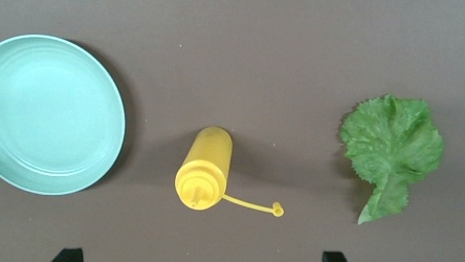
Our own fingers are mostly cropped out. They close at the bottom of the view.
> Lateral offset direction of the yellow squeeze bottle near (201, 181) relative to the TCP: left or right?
It's left for the yellow squeeze bottle near (201, 181).
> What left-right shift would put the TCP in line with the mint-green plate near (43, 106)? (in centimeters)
About 22.2 centimeters left.
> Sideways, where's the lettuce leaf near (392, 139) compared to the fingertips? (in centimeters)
Should be 20.6 centimeters right.
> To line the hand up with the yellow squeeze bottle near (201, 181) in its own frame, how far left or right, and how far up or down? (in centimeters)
You'd move 1.5 centimeters left and 2.4 centimeters down.
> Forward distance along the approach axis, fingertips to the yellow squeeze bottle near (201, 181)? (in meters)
0.196 meters or so.
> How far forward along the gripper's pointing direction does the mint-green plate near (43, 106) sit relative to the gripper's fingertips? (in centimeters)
Something like 34.6 centimeters.
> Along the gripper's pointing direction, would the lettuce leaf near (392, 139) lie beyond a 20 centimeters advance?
yes
